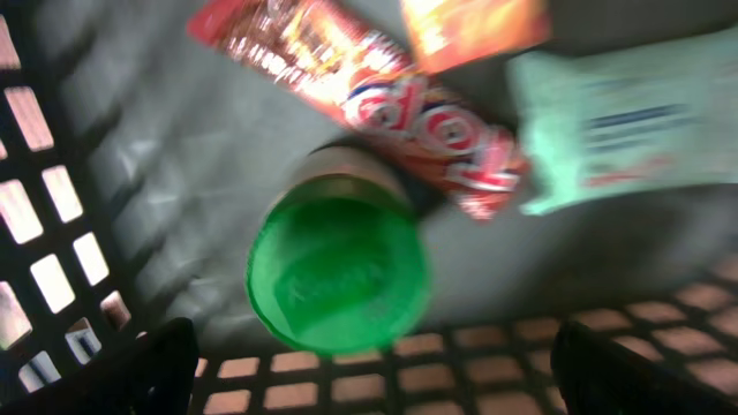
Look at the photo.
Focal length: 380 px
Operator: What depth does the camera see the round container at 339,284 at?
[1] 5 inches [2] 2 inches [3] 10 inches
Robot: [1]
